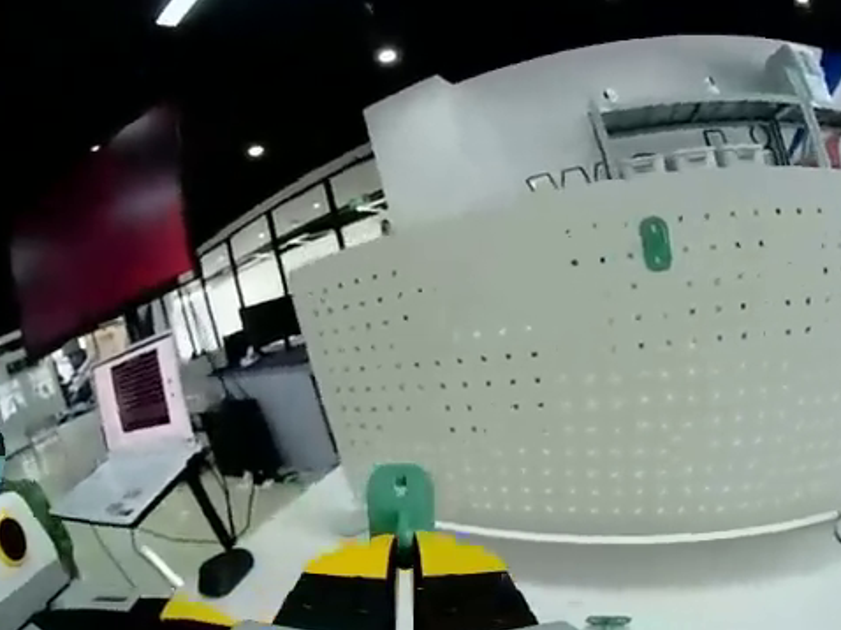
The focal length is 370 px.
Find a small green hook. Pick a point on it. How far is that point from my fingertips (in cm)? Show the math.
Where the fingertips would meet: at (436, 513), depth ≈ 12.8 cm
Small green hook: at (402, 500), depth ≈ 13.0 cm
Forward = object depth − fingertip depth = 13.0 − 12.8 = 0.2 cm
Right of the fingertips ≈ -1.3 cm
Down from the fingertips ≈ -0.5 cm
Total distance = √(forward² + right² + down²) = √(0.2² + (-1.3)² + (-0.5)²) = 1.4 cm
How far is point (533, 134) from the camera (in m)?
2.196
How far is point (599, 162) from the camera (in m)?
2.053
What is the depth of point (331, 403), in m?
0.497
